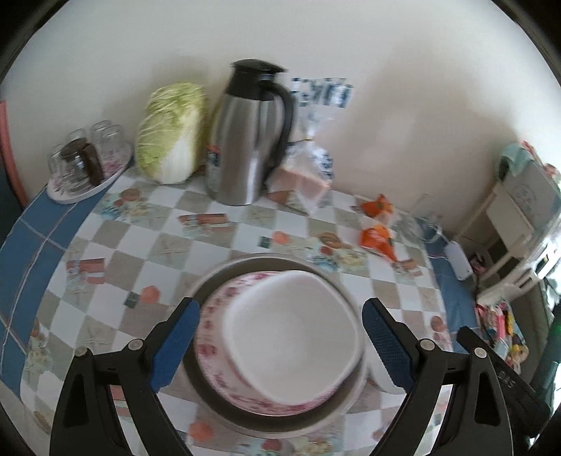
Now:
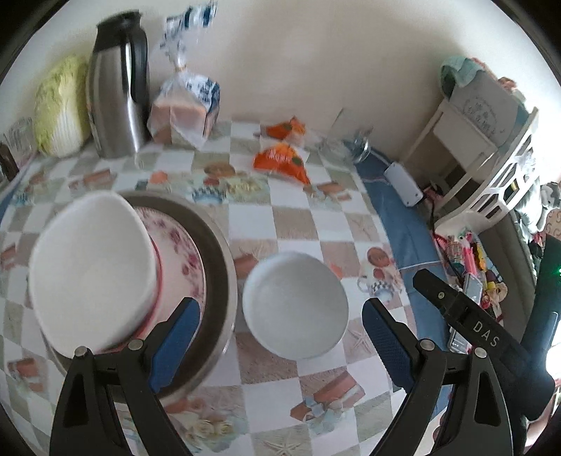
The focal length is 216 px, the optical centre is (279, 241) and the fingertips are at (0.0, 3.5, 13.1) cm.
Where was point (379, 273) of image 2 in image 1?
[436, 336]
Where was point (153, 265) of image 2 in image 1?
[357, 341]
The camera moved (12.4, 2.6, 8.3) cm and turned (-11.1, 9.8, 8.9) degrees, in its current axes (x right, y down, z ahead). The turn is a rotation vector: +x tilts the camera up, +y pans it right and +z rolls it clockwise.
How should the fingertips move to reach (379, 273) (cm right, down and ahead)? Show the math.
In image 1: (436, 336)
Lens distortion: too large to triangulate
Depth ≈ 32.7 cm
Right of the camera ≈ 16.6 cm
Down from the camera ≈ 5.3 cm
From the fingertips = (right, down, depth) - fingertips = (16.6, 5.3, 32.7) - (0.0, 3.5, 13.1) = (16.6, 1.8, 19.6) cm
Between the fingers? no
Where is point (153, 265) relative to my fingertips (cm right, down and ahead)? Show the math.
In image 1: (357, 341)
Lens distortion: too large to triangulate
Depth ≈ 11.1 cm
Right of the camera ≈ -7.4 cm
Down from the camera ≈ 1.4 cm
From the fingertips = (right, down, depth) - fingertips = (-7.4, 1.4, 11.1) - (0.0, 3.5, 13.1) = (-7.4, -2.1, -2.0) cm
Between the fingers? no
